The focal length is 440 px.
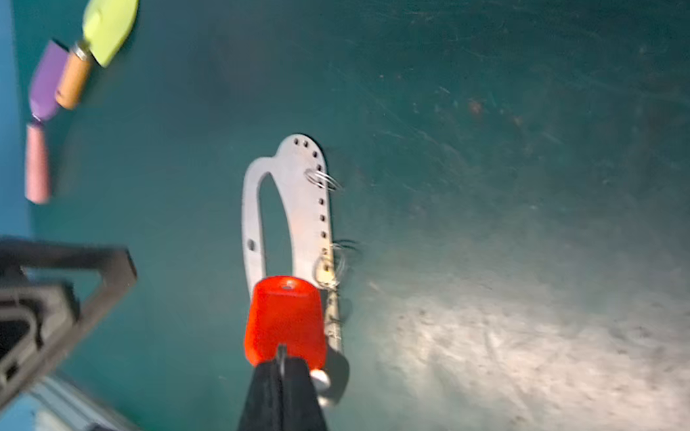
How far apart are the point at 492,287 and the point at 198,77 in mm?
253

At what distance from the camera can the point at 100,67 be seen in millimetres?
430

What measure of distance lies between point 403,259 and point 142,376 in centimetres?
34.8

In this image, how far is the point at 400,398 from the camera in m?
0.285

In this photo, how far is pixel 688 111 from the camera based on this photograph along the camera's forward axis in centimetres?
18.4

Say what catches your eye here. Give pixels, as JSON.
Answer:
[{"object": "keys", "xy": [285, 319]}, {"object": "keyring", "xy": [298, 204]}]

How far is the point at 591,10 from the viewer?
19.0 centimetres

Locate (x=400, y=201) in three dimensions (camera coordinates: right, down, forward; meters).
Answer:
(0.029, -0.010, 0.259)

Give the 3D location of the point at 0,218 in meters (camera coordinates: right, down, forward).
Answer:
(-0.523, 0.008, 0.609)

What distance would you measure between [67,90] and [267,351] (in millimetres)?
467

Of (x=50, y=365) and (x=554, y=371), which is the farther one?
(x=554, y=371)

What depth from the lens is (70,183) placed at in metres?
0.514

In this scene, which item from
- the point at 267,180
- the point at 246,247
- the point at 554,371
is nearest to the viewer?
the point at 554,371

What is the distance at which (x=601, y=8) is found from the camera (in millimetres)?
189

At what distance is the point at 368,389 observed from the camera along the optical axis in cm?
29.8

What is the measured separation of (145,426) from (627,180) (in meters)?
0.483

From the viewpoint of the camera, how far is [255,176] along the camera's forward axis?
1.051 feet

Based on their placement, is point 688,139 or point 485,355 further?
point 485,355
